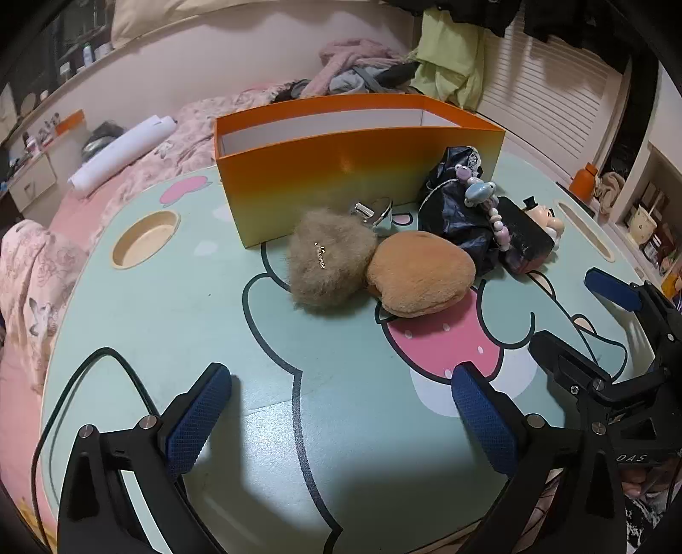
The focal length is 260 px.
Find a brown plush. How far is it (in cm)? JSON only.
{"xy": [420, 277], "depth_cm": 11.1}
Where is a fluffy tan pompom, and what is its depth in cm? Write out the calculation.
Pixel: (328, 260)
Opposite edges: (287, 248), (366, 274)
Span in the image = √((366 - 287)² + (274 - 248)²) = 83 px
Physical span ≈ 4.0 cm
Distance from the camera = focal length × physical span / span in the image = 260 × 4.0 / 83 = 12.5 cm
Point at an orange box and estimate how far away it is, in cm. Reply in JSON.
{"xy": [358, 171], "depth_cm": 15.6}
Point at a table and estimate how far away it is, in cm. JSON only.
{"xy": [171, 320], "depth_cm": 13.2}
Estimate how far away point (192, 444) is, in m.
0.066
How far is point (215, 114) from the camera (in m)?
0.703
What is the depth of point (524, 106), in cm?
59.7
